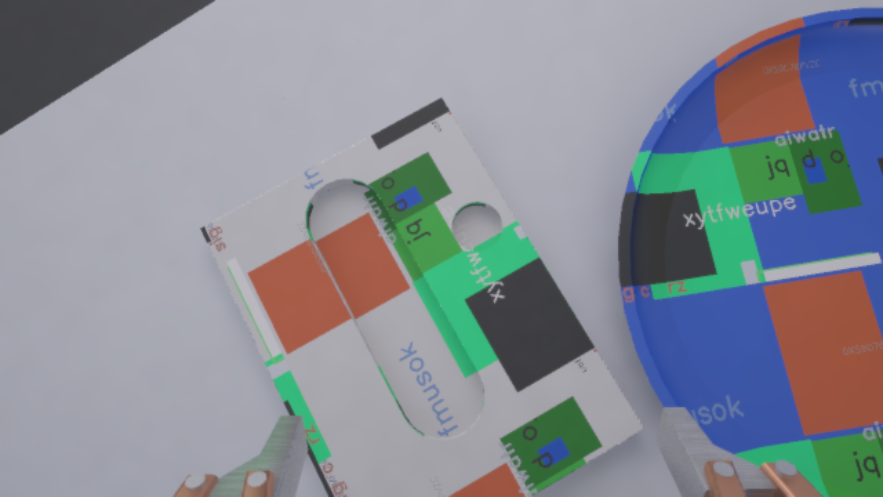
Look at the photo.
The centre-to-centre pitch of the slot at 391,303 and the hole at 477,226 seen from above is 4.6 centimetres.
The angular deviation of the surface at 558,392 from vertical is 90 deg.
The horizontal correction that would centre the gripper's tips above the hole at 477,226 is 7.2 centimetres.
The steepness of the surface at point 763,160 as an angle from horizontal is 0 deg.
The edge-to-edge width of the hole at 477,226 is 2.0 centimetres.
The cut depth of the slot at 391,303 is 0.7 centimetres.
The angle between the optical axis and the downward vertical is 12 deg.
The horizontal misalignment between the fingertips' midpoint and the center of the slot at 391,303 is 5.3 centimetres.
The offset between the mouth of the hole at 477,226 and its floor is 0.5 centimetres.
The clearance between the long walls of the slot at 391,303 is 3.3 centimetres.
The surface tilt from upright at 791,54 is 62 deg.
